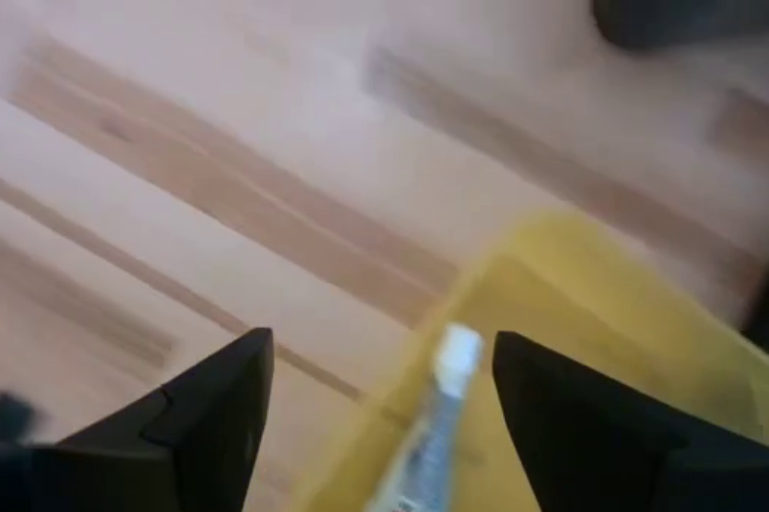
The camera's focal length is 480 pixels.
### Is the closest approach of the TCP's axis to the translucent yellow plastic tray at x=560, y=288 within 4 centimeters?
No.

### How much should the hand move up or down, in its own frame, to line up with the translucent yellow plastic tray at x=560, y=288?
3.2 centimeters down.

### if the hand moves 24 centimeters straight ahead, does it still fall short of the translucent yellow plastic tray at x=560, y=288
No.

